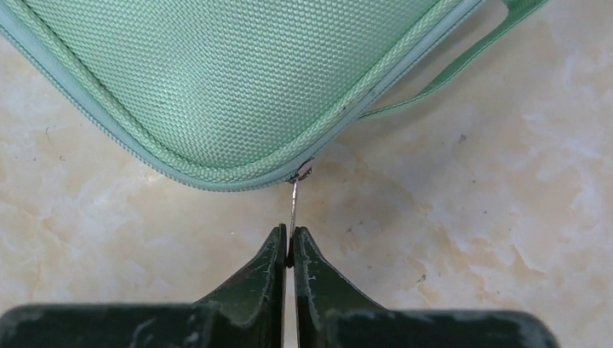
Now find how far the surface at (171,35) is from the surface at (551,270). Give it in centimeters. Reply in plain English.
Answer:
The actual distance between the surface at (551,270) and the surface at (171,35) is close to 24 cm.
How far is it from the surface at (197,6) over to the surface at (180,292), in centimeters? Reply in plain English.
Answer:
The Euclidean distance from the surface at (197,6) to the surface at (180,292) measures 16 cm.
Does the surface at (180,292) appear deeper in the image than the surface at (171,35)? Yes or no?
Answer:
yes
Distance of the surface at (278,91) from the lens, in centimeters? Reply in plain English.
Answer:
The distance from the camera to the surface at (278,91) is 12 cm.
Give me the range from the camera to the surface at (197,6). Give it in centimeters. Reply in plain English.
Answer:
Looking through the camera, the surface at (197,6) is about 11 cm away.
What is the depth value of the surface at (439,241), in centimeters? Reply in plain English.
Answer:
From the viewpoint of this photo, the surface at (439,241) is 22 cm away.
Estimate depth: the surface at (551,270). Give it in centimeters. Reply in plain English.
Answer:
The scene depth at the surface at (551,270) is 22 cm.
